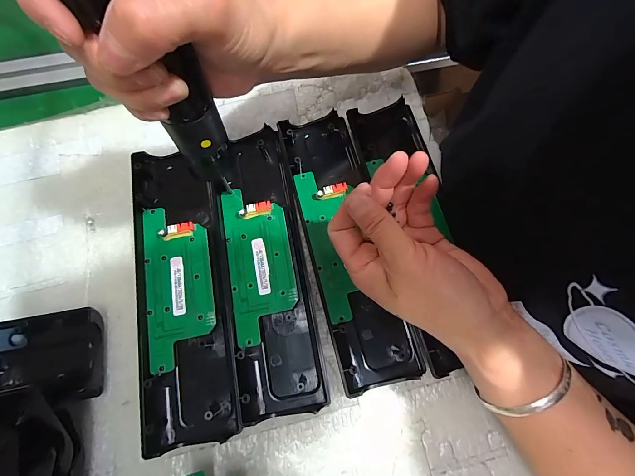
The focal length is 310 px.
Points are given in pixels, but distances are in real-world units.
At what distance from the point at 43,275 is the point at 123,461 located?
0.170 meters

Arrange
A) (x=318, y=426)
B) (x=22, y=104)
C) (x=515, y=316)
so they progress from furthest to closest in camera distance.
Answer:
(x=22, y=104), (x=318, y=426), (x=515, y=316)

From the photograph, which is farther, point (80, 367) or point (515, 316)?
point (80, 367)

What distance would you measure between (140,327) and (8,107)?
0.947 feet

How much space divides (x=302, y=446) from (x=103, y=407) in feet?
0.528

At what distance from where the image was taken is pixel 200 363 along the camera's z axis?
0.253 m

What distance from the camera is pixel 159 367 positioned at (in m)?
0.246

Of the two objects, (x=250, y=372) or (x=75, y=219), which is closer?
(x=250, y=372)

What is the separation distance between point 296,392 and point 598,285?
0.204 m

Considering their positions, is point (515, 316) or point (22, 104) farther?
point (22, 104)

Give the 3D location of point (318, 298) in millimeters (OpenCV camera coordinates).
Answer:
(1, 53, 275)

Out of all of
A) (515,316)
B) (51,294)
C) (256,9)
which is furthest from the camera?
(51,294)

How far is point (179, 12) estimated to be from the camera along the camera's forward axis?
12.0 cm

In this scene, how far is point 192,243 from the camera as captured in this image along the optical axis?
10.79 inches

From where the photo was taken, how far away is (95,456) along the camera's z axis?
23.8 cm

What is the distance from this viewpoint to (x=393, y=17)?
236 millimetres

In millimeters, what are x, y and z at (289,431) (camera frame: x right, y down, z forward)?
(-22, 150, 243)

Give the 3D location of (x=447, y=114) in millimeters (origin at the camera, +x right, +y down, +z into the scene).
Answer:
(417, -395, 1001)

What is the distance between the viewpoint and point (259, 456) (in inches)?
9.37

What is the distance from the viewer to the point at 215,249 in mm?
280

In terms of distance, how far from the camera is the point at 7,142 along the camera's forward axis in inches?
12.34

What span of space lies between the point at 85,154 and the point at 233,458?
1.007 ft

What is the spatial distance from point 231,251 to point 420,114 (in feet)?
0.786
